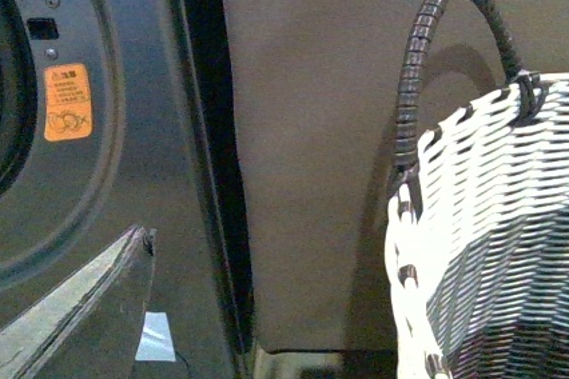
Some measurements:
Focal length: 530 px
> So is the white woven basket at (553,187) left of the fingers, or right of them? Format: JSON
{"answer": "right"}
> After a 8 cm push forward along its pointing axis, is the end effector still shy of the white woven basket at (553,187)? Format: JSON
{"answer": true}
